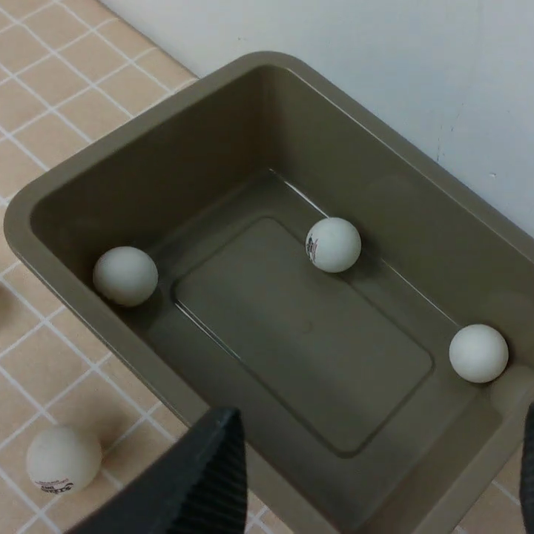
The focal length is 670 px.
the table tennis ball located at (479, 345) depth estimate - 45 centimetres
the table tennis ball located at (479, 345)_width - 4 centimetres
